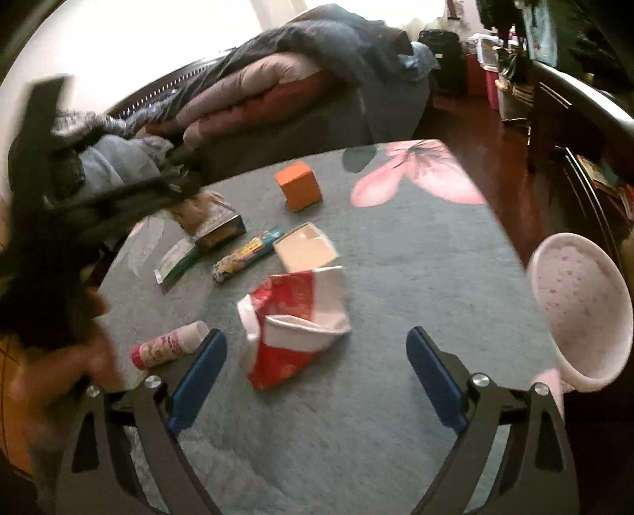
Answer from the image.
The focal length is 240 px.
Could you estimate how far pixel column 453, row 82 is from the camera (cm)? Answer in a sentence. From the viewpoint of this photo, pixel column 453, row 82 is 165.3 cm away.
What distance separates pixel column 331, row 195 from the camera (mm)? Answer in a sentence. Along the camera's viewing axis, pixel column 331, row 195 is 251 mm out.
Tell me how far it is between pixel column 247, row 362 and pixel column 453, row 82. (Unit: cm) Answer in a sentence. As the crow flies, pixel column 247, row 362 to pixel column 453, row 82 is 278.4 cm.
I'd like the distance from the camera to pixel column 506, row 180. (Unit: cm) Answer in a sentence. Pixel column 506, row 180 sits 91.6 cm from the camera.
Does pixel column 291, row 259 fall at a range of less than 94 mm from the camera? No.
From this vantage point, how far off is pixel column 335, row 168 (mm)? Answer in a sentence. From the viewpoint of this photo, pixel column 335, row 168 is 286 mm away.
